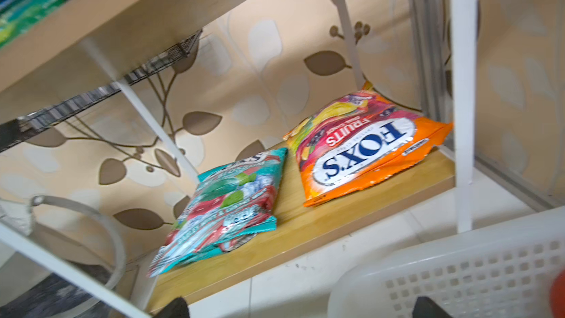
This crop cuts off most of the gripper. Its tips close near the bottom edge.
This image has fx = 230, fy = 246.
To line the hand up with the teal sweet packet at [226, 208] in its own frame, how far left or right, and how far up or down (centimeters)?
left by 6.8 centimeters; down by 3.0 centimeters
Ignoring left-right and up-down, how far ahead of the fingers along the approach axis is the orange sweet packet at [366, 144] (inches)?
approximately 5.2 inches
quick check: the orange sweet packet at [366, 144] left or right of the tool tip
right
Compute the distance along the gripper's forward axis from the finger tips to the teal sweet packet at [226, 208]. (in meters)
approximately 0.117 meters
